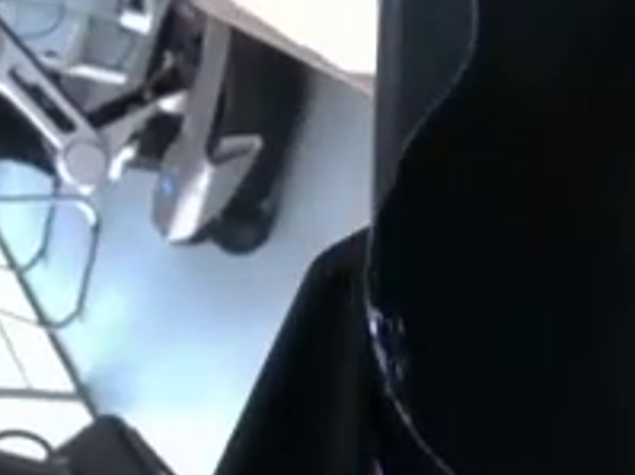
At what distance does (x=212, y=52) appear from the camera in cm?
218.8

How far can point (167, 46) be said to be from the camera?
2370mm

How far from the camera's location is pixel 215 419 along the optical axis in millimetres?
2409

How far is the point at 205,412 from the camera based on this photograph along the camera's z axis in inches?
96.38

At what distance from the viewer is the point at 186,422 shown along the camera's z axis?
2.52 metres

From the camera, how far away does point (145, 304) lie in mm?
2864
